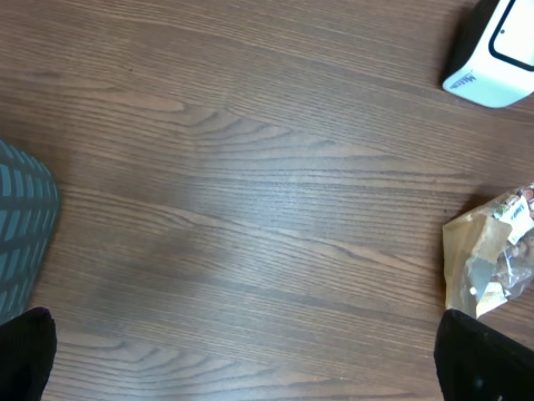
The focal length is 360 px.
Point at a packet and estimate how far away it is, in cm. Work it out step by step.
Location: (502, 241)
Endpoints: (479, 207), (521, 292)
Span in the image = sqrt((521 - 479)**2 + (292 - 207)**2) = 95 px
True span ~ 11.5 cm
Depth = focal length * true span / span in the image = 360 * 11.5 / 95 = 43.6 cm
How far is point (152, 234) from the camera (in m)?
0.419
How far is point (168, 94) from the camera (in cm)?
42.4
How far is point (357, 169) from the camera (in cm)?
44.5
